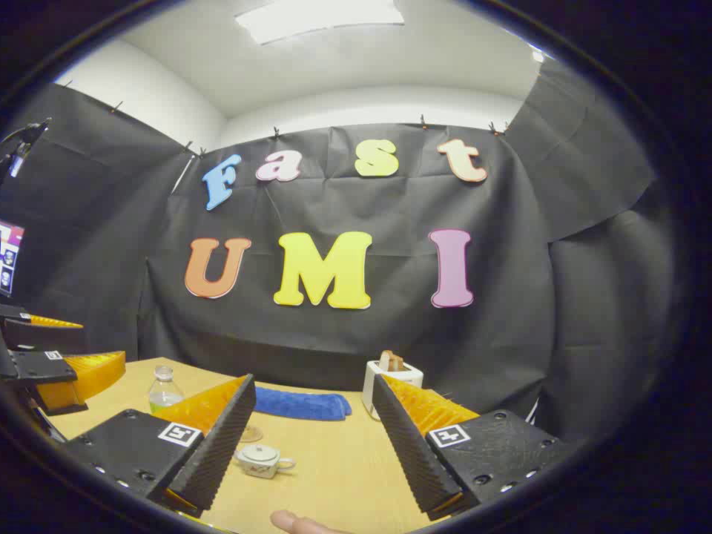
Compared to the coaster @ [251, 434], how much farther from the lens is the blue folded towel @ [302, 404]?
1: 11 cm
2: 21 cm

2

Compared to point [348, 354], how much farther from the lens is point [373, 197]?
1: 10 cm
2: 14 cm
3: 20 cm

3

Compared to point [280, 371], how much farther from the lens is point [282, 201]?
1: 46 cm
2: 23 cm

2

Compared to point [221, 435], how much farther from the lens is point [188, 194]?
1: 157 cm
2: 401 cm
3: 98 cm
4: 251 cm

3

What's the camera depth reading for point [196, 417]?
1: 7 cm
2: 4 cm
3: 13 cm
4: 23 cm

1

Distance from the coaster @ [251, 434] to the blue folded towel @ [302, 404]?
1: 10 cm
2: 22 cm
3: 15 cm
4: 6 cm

2

